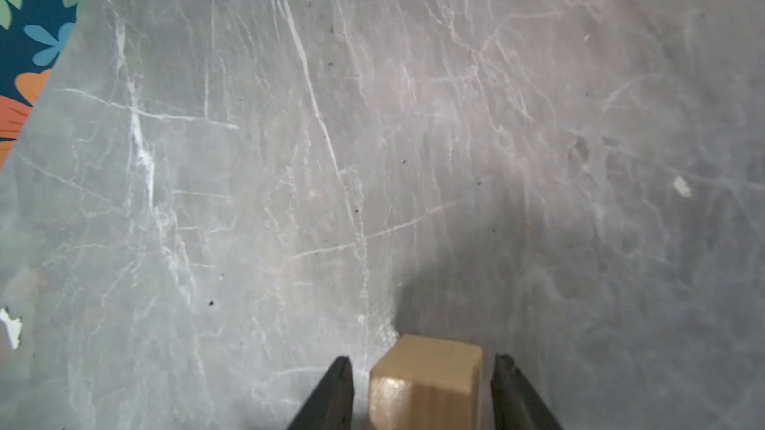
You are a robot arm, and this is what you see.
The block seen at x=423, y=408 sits 0.010 m from the gripper's fingertips.
